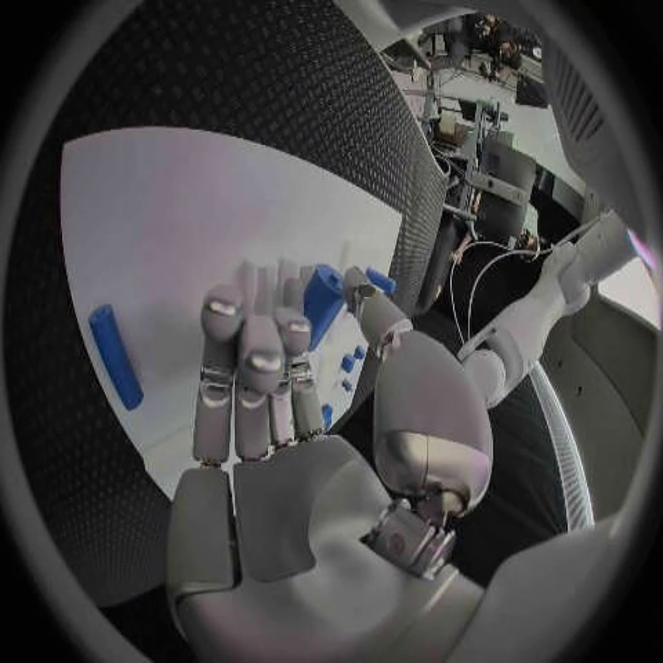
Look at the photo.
Next: depth of pixel column 310, row 159 minus depth of pixel column 184, row 238. Use centimeters. Reply in plain English.
The front-to-back separation from pixel column 184, row 238 back to pixel column 310, row 159 is 4.3 centimetres.
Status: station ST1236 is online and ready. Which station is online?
Station ST1236 is online.
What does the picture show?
A grey robot hand reaches over a white surface with several blue pieces on it, with another robot limb and cluttered equipment in the background.
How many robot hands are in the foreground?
Just one
How far from the camera would you say the chunky blue block seen at column 321, row 299 is, in centimeters? Reply in plain English.
The range from the camera to the chunky blue block seen at column 321, row 299 is 15.0 centimetres.
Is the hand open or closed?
Partly open
